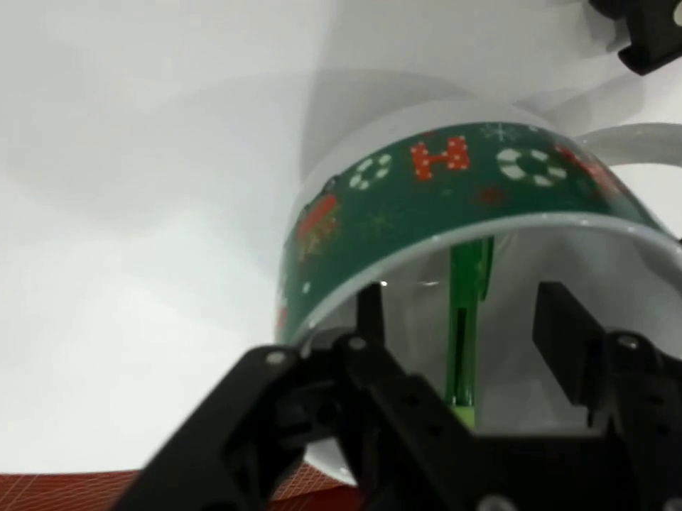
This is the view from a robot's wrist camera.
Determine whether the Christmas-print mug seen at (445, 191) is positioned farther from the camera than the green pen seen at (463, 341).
nope
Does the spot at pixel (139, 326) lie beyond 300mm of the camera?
nope
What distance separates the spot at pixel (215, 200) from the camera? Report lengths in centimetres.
That's 20.1cm.
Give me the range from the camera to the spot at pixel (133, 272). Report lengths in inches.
The spot at pixel (133, 272) sits about 8.7in away.
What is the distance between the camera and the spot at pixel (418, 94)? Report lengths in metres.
About 0.180m from the camera.
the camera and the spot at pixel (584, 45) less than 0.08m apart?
nope
